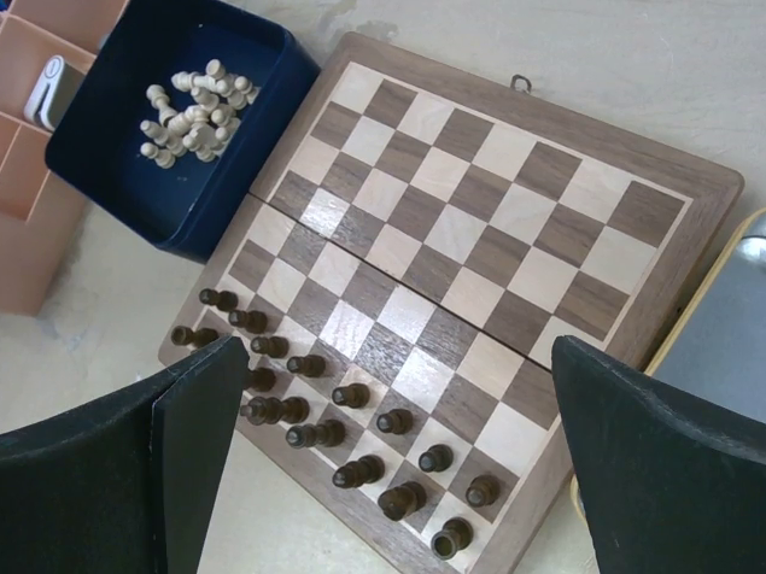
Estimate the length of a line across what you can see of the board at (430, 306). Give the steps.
Physical size ~ 28.5 cm
Edge pixels: (318, 498), (550, 104)
Apparent size = sqrt((550 - 318)**2 + (498 - 104)**2) = 457 px
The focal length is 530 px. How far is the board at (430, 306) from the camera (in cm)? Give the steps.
Depth = focal length * physical size / apparent size = 530 * 28.5 / 457 = 33.1 cm
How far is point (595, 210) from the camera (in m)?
0.30
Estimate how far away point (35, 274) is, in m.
0.47
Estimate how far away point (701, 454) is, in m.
0.08
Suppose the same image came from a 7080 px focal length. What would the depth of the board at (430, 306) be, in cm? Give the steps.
Depth = focal length * physical size / apparent size = 7080 * 28.5 / 457 = 441.5 cm
